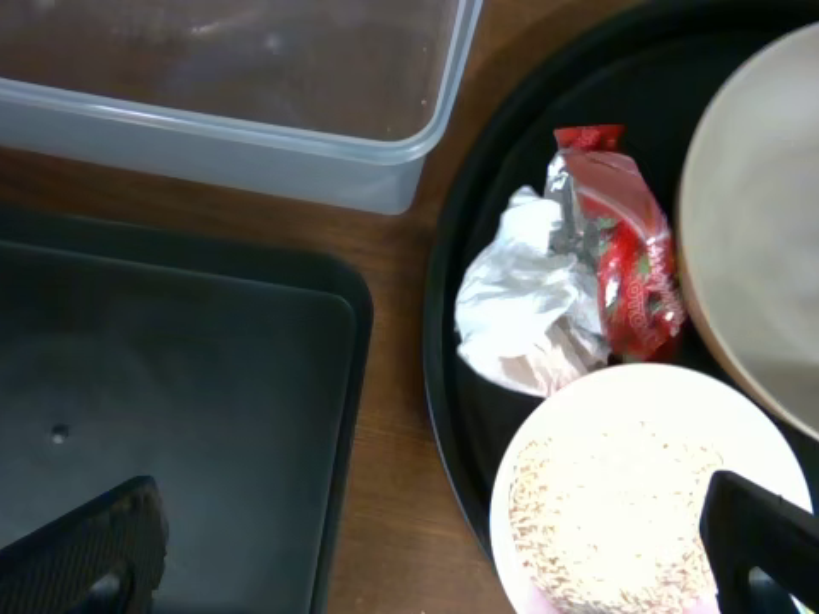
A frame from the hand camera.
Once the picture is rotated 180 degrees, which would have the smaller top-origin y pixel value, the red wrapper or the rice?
the rice
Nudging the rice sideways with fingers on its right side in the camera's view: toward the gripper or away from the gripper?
toward the gripper
